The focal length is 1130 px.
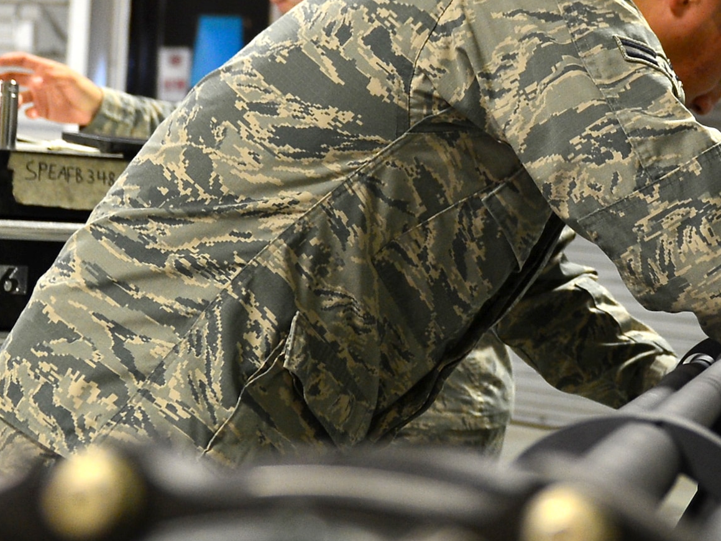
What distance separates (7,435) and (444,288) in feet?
1.78

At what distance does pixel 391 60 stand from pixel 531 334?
0.64 meters

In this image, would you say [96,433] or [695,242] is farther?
[96,433]

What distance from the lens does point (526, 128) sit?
1089 mm

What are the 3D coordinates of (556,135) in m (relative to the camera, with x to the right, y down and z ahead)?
(0.18, -0.13, 1.07)

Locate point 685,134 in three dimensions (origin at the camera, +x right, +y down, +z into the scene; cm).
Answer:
(29, -12, 104)

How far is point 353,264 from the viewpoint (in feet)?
3.98

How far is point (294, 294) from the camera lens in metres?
1.21

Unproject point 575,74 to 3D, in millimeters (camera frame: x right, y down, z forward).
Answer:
(200, -183, 1067)

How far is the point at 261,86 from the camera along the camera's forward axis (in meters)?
1.23

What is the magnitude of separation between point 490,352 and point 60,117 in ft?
4.30

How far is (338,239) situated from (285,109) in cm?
15

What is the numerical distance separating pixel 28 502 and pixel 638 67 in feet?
2.83

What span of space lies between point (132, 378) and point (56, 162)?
110 cm

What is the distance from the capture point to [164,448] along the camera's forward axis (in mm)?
374

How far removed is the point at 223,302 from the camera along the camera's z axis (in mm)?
1215

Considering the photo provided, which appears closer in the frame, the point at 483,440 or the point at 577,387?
the point at 577,387

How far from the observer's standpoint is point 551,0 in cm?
110

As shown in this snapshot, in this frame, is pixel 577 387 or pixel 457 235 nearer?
pixel 457 235

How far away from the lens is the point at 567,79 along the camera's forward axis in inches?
42.1

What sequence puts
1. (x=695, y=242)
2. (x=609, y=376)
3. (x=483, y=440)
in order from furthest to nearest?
(x=483, y=440) → (x=609, y=376) → (x=695, y=242)

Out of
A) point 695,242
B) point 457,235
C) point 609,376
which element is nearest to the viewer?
point 695,242

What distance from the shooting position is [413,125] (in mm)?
1189
